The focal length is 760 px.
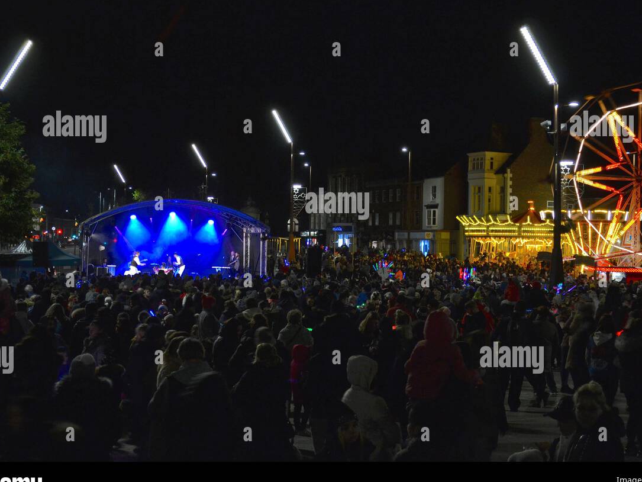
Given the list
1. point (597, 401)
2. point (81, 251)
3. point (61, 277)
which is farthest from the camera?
point (81, 251)

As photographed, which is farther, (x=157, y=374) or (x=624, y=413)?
(x=624, y=413)

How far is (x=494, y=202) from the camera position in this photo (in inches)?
2409

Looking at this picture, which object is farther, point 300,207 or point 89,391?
point 300,207

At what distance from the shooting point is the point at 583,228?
46.2m

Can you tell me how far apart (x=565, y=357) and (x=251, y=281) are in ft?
49.6

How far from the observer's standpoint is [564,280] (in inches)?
922

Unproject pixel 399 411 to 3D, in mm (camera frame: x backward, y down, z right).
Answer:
(-8992, 2000, 919)

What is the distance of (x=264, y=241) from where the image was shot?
116ft

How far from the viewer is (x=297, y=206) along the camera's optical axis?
131 ft

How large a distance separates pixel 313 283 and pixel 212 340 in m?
8.35

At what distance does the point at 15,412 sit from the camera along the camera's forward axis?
17.1 ft

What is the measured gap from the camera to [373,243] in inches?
3060

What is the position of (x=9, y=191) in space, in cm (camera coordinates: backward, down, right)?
(-3248, -209, -1312)

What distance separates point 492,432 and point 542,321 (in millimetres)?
5746

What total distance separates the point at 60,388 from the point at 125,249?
2900 cm

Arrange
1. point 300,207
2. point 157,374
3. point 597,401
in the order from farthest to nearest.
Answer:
1. point 300,207
2. point 157,374
3. point 597,401

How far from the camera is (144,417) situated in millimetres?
8215

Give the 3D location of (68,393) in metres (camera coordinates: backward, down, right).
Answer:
(-6.17, 1.22, -2.02)

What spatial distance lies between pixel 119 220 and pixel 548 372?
25086mm

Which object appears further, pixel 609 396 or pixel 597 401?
pixel 609 396

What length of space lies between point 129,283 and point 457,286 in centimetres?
986

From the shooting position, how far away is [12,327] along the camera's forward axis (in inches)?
415
